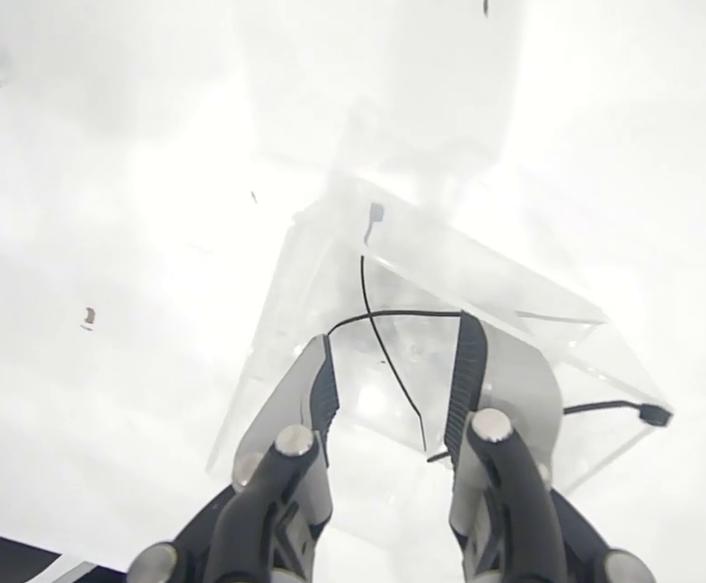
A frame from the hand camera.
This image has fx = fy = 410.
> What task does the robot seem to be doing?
Picking up thin black ties
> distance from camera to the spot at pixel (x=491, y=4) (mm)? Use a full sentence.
The z-distance from the camera to the spot at pixel (x=491, y=4) is 96 mm.
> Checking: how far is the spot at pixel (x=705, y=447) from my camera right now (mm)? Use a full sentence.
The range from the camera to the spot at pixel (x=705, y=447) is 127 mm.
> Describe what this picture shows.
A two-fingered gripper reaches over a clear container with thin black strips that look like zip ties, on a bright white surface.
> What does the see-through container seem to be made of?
It seems to be made of clear plastic.
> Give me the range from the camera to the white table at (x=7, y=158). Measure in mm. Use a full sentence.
From the look of it, the white table at (x=7, y=158) is 143 mm from the camera.
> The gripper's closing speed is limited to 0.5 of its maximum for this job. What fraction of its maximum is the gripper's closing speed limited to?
It is limited to 0.5 of its maximum.
